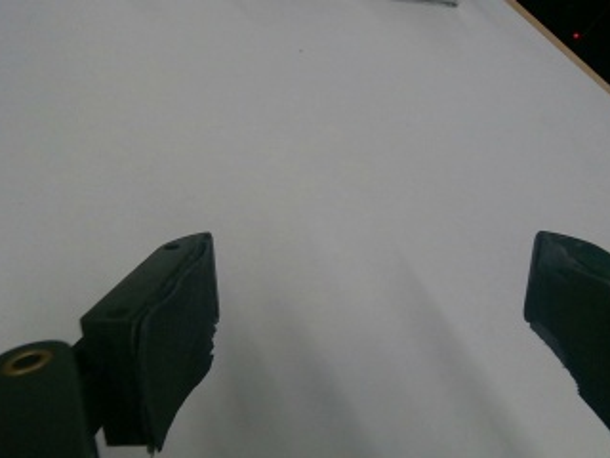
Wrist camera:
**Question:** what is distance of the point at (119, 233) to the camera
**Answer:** approximately 0.141 m

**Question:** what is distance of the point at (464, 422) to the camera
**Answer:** approximately 0.138 m

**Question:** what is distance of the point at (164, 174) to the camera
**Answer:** approximately 0.160 m

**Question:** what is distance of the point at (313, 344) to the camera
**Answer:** approximately 0.139 m

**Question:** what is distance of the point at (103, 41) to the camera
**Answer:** approximately 0.192 m

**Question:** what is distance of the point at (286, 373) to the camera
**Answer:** approximately 0.131 m

